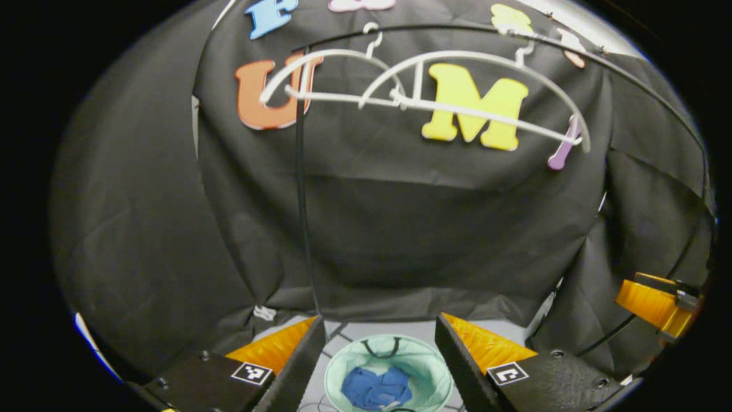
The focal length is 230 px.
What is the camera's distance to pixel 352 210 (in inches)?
29.67

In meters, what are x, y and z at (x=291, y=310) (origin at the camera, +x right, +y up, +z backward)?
(-0.458, -0.694, -1.143)

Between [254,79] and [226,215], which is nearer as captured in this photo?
[254,79]

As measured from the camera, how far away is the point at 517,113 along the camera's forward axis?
0.514 metres

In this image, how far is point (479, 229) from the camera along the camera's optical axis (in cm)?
77.5

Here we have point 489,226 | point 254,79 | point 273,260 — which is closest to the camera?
point 254,79

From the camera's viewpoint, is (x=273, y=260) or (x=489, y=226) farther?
(x=273, y=260)

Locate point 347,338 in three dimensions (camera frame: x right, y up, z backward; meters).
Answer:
(-0.124, -0.843, -1.050)

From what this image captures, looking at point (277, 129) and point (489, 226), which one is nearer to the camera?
point (277, 129)

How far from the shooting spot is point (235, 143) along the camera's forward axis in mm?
616

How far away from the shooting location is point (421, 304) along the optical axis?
108.9cm

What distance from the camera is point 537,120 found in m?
0.515

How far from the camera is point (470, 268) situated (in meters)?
0.924

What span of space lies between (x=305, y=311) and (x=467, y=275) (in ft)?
3.137

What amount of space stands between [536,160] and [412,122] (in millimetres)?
444

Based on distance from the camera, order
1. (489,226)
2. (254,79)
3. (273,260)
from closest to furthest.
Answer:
(254,79)
(489,226)
(273,260)

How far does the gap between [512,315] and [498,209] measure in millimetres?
875

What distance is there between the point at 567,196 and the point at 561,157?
0.176 meters

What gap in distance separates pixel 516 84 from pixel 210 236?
124.7 cm

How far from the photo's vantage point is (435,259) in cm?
89.5

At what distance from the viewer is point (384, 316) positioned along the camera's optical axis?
1.103 m

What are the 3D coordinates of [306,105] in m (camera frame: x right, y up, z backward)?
(-0.173, 0.327, -0.562)

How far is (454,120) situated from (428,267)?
701 millimetres
